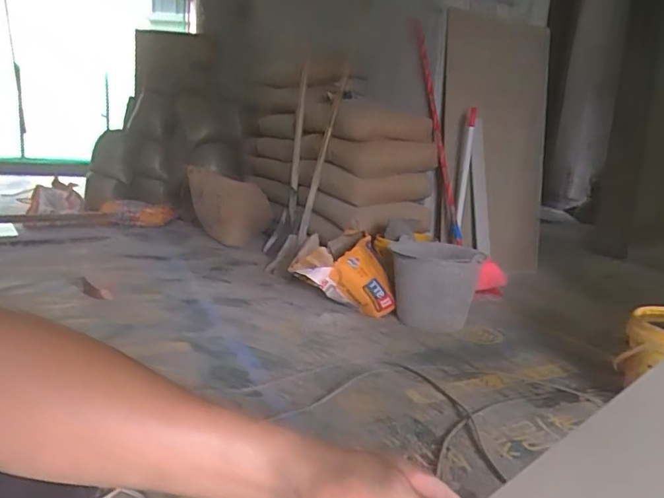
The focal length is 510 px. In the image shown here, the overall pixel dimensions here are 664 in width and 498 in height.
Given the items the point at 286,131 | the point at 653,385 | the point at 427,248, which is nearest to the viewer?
the point at 653,385

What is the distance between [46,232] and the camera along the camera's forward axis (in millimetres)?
2486

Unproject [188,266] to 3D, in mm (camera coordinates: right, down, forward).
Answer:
(-638, 78, 2254)

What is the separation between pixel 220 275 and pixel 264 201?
772 millimetres

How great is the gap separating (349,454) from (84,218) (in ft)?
8.69

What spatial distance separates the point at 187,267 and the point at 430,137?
1.20 meters

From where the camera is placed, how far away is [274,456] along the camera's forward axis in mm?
321

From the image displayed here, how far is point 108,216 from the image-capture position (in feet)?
8.81

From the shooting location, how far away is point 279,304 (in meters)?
1.79

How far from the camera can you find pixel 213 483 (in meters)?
0.31

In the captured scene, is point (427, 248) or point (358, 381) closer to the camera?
point (358, 381)

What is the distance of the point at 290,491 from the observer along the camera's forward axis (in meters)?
0.31

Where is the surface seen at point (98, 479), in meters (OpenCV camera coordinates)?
(-0.140, 0.138, 0.304)

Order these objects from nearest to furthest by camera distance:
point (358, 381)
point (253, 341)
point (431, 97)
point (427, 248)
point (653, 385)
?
point (653, 385) < point (358, 381) < point (253, 341) < point (427, 248) < point (431, 97)

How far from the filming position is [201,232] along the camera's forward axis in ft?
8.86

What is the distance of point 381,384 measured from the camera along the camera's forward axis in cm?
126.0

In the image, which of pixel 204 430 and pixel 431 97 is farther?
pixel 431 97

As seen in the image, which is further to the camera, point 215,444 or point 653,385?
point 653,385

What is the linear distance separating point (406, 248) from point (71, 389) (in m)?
1.53

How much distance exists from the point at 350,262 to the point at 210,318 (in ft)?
1.66

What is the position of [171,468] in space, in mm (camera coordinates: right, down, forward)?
(-98, 134, 309)

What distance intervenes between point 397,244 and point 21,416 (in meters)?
1.54

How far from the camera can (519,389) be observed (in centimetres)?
127.6
